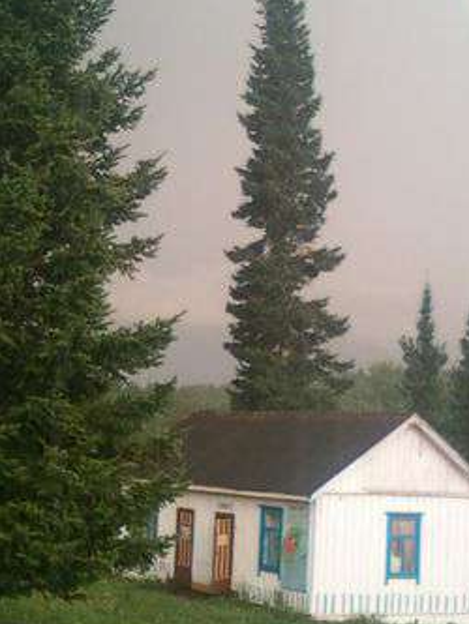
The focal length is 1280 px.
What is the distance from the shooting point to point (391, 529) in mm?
29486

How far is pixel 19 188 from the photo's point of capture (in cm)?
1080

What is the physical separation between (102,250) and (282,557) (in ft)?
62.2

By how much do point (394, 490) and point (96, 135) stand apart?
18900 millimetres

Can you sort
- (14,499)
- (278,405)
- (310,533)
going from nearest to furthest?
1. (14,499)
2. (310,533)
3. (278,405)

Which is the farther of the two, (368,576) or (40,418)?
(368,576)

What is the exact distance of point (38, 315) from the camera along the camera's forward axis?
11402 mm

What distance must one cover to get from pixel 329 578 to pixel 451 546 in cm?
343

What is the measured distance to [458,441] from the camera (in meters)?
71.2

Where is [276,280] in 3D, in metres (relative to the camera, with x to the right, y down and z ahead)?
(1.54, -1.17, 46.60)

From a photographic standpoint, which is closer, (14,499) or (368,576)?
(14,499)

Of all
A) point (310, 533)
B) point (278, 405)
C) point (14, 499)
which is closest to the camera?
point (14, 499)

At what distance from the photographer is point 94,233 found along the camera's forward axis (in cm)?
1176

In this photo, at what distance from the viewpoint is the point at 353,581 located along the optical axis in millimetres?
28645

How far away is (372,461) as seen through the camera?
29237 mm

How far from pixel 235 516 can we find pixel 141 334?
2007 centimetres

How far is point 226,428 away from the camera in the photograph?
3649 cm

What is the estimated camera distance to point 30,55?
11.5 m

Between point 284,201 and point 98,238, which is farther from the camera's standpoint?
point 284,201

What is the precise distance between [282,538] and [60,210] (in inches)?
748

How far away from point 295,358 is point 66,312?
36.0 metres

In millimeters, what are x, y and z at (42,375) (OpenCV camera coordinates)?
(-1711, 564, 11522)

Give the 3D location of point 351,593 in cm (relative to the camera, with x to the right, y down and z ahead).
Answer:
(260, 621, 2856)
